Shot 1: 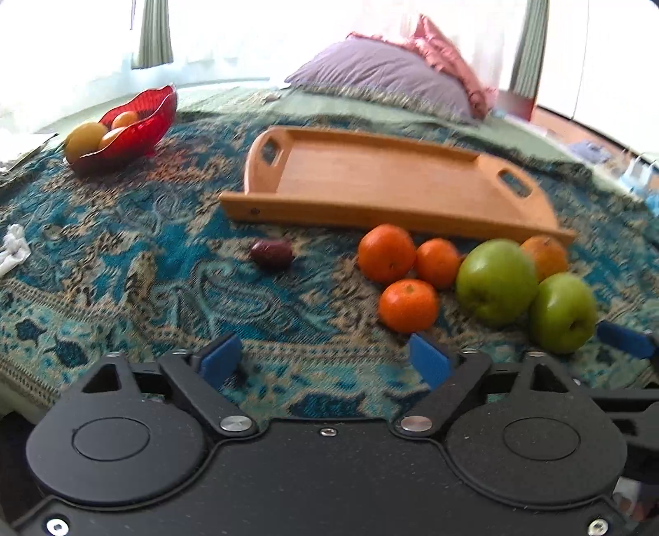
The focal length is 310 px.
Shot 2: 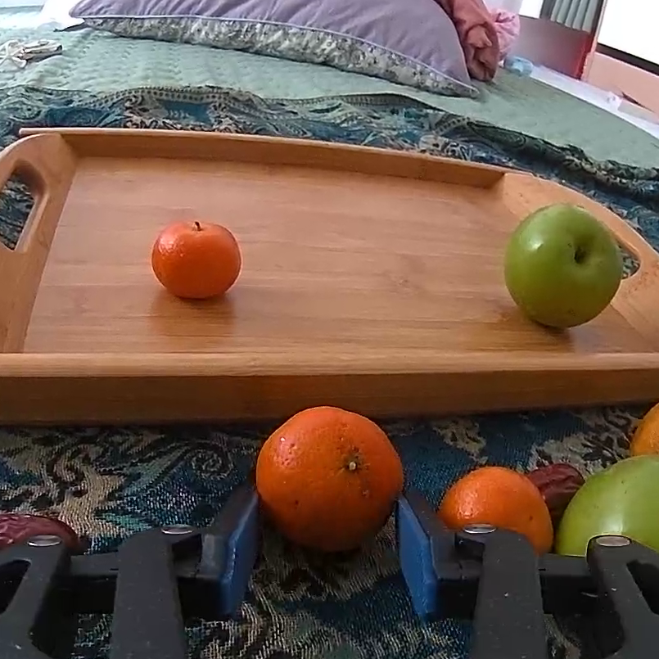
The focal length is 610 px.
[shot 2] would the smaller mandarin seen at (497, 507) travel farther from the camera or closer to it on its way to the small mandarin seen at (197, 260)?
Farther.

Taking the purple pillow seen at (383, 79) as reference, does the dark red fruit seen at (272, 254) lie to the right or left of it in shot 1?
Left.

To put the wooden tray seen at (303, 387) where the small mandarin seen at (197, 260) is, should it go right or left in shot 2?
Left.

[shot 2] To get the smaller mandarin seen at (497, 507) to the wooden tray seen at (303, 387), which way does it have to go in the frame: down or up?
Up.

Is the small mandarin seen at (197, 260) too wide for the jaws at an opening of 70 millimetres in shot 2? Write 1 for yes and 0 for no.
0

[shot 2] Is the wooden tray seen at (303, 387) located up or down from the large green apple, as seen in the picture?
Up.

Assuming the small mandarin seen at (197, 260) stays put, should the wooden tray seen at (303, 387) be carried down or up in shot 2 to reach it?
Up.

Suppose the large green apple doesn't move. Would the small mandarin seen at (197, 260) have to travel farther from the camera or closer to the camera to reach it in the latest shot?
Closer.

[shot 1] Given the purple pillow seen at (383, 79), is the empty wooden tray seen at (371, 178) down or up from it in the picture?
Down.

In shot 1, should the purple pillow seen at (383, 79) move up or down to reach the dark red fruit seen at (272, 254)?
Down.

